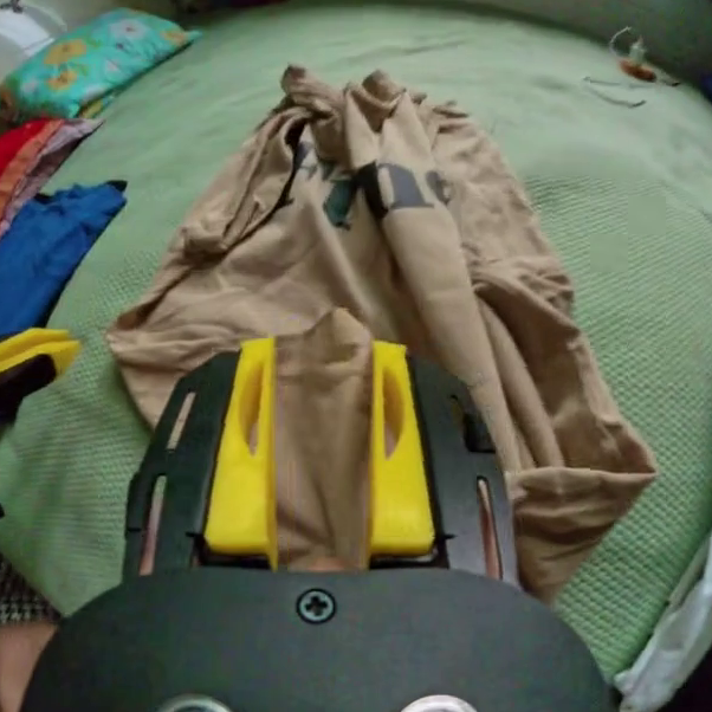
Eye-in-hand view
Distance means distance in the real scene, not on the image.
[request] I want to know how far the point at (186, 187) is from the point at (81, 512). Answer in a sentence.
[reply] My estimate is 31 cm.
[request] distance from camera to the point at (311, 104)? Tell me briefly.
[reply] Roughly 26 cm.
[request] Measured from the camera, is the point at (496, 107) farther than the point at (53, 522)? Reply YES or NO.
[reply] YES.
